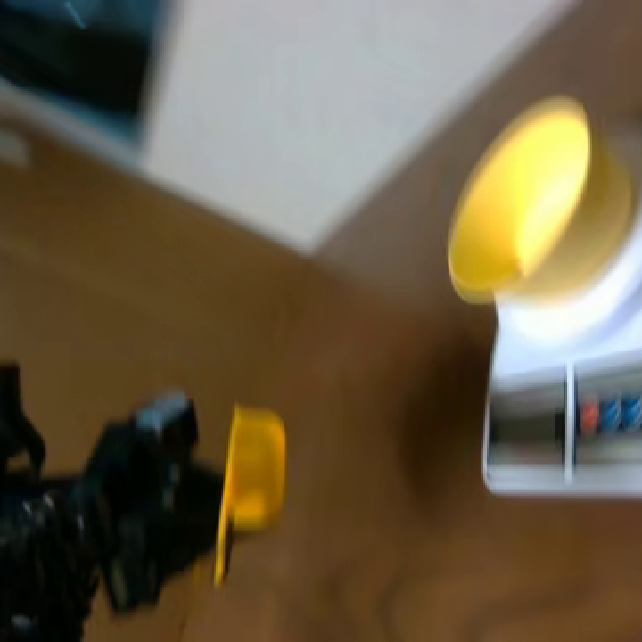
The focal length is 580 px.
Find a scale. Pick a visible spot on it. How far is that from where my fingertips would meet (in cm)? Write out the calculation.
Where the fingertips would meet: at (347, 530), depth ≈ 9.5 cm
Scale: at (601, 296), depth ≈ 31.0 cm
Ahead = object depth - fingertip depth = 31.0 - 9.5 = 21.5 cm
Right of the fingertips ≈ 13.6 cm
Down from the fingertips ≈ -4.6 cm
Distance = √(ahead² + right² + down²) = √(21.5² + 13.6² + (-4.6)²) = 25.9 cm
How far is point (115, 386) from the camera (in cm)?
96.5
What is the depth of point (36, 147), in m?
1.005
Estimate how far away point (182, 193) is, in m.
1.094
